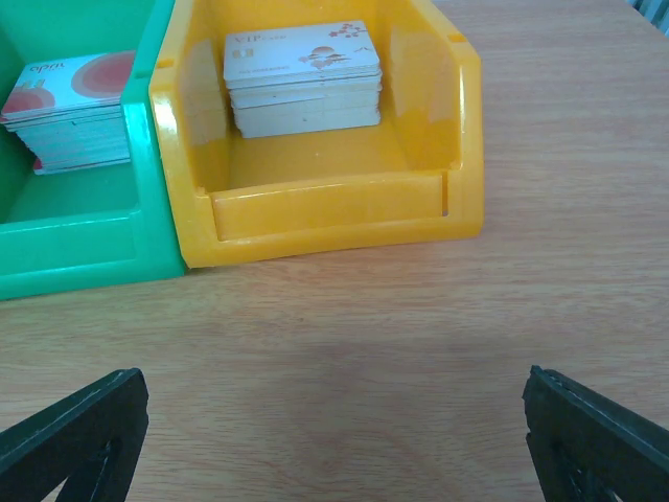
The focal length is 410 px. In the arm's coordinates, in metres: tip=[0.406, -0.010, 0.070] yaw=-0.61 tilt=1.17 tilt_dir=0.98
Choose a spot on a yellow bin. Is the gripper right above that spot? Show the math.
Yellow bin: pixel (395, 182)
Going straight down, the gripper lands at: (342, 459)
Gap right in the image ≈ 0.023 m
Gap up in the image ≈ 0.088 m
Image right, in the arm's axes = (cos(yaw), sin(yaw)) = (cos(-0.61), sin(-0.61)) = (0.820, -0.573)
Image up, in the arm's axes = (-sin(yaw), cos(yaw)) = (0.573, 0.820)
Move = gap right × image right + gap up × image up = 0.023 × (0.820, -0.573) + 0.088 × (0.573, 0.820) = (0.069, 0.059) m
Target = tip + move = (0.406, -0.010) + (0.069, 0.059) = (0.475, 0.049) m
Distance to move = √(0.069² + 0.059²) = 0.091 m
Lined up (within 0.02 m)? 0.091 ≥ 0.02, so no
